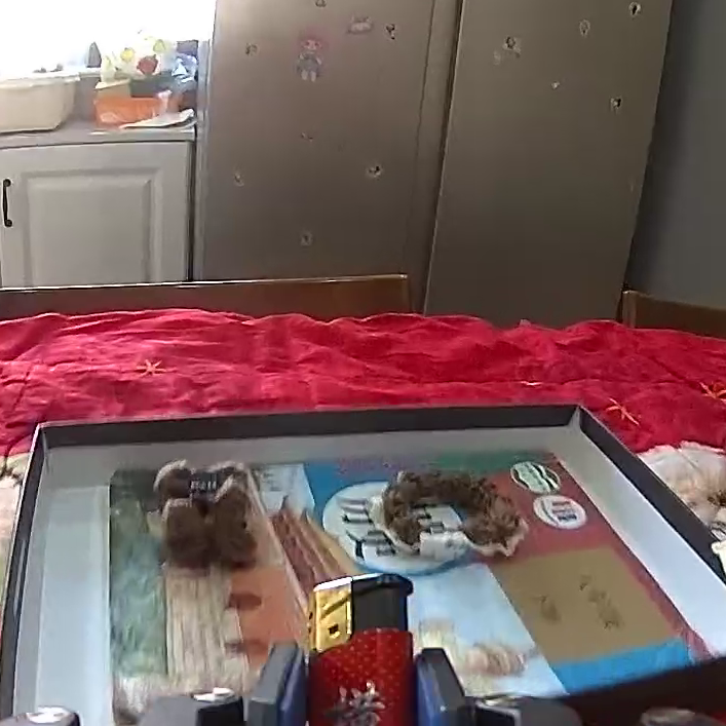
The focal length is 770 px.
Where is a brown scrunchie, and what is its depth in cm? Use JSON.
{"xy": [203, 504], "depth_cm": 34.2}
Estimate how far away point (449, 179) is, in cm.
139.4
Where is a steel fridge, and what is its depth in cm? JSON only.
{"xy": [444, 17], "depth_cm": 122.4}
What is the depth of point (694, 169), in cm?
140.1
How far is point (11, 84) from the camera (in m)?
1.475
